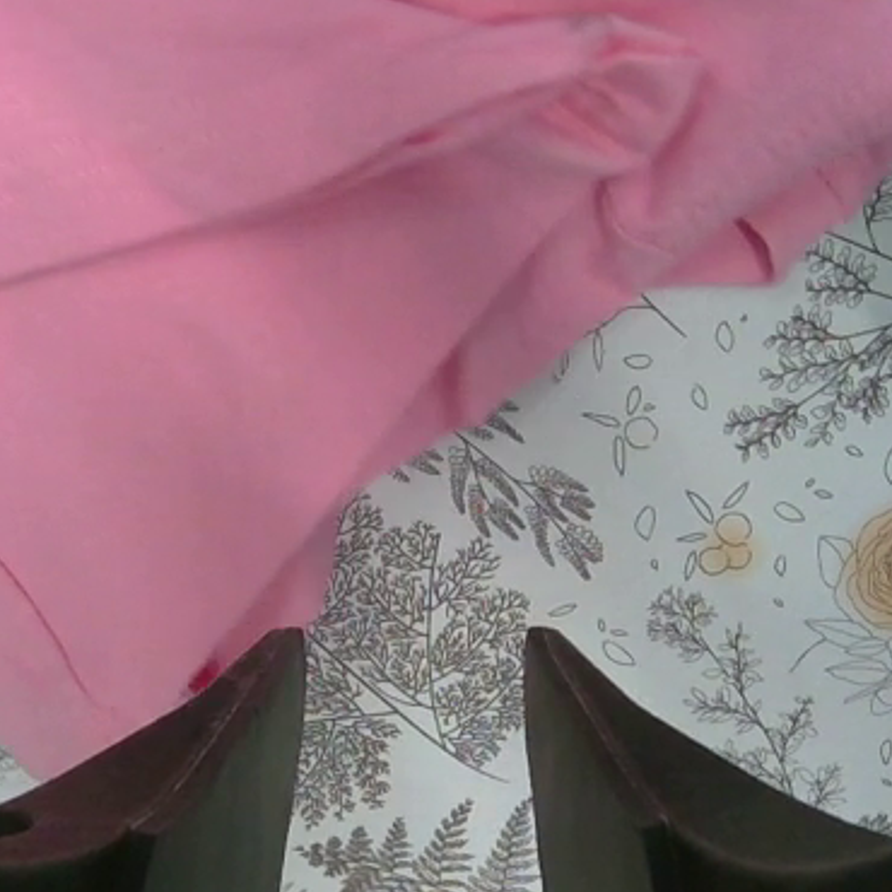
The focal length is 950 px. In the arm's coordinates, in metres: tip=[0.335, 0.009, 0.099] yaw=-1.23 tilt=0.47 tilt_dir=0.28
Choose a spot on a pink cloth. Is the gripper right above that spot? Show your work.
Pink cloth: pixel (73, 254)
Spot straight below the gripper: (404, 468)
Gap right in the picture ≈ -0.071 m
Gap up in the picture ≈ 0.051 m
Picture right, in the arm's axes = (cos(yaw), sin(yaw)) = (cos(-1.23), sin(-1.23)) = (0.334, -0.942)
Picture up, in the arm's axes = (-sin(yaw), cos(yaw)) = (0.942, 0.334)
Move = gap right × picture right + gap up × picture up = -0.071 × (0.334, -0.942) + 0.051 × (0.942, 0.334) = (0.024, 0.084) m
New position = tip + move = (0.335, 0.009) + (0.024, 0.084) = (0.359, 0.093) m
Distance to move = √(0.024² + 0.084²) = 0.087 m
Lined up (within 0.02 m)? 0.087 ≥ 0.02, so no
